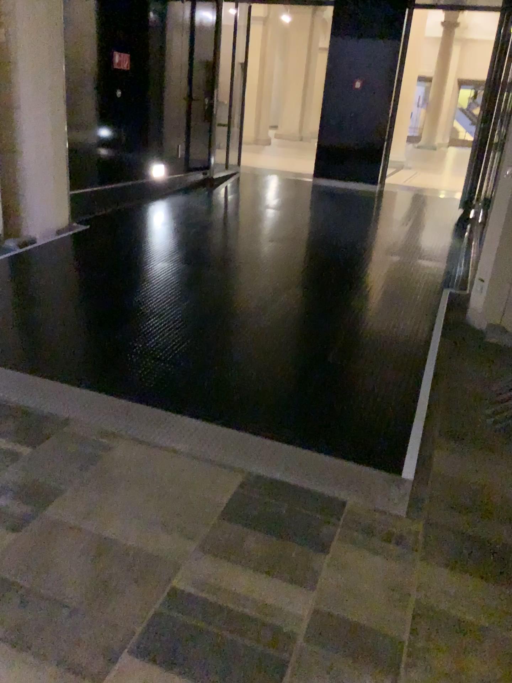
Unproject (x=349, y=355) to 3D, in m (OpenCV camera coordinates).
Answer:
(0.60, 0.13, 3.60)

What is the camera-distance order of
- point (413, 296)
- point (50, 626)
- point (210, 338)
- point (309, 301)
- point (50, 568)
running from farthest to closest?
point (413, 296), point (309, 301), point (210, 338), point (50, 568), point (50, 626)

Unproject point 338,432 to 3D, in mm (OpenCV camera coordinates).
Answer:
(414, 485, 2805)

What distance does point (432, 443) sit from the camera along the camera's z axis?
9.36ft

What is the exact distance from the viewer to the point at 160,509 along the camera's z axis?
221 cm

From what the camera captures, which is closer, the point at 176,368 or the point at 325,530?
the point at 325,530

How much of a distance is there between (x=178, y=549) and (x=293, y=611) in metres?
0.46

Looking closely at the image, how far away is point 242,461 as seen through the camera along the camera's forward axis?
255cm

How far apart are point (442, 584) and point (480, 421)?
51.3 inches

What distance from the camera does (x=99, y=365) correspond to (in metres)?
3.25

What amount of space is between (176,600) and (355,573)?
63 cm

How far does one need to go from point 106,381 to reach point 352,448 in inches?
53.9

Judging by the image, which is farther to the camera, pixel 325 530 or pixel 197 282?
pixel 197 282

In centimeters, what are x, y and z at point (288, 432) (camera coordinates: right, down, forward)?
(16, 48, 278)

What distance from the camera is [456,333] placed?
4355 millimetres

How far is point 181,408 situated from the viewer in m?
2.92

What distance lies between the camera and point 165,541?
80.9 inches

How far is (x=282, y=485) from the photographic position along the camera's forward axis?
7.92 feet

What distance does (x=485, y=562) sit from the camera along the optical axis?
2.09 m

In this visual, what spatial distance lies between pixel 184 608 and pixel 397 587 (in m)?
0.73

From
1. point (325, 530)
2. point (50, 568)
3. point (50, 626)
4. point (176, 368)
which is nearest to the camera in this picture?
point (50, 626)

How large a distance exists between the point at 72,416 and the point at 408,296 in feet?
9.63
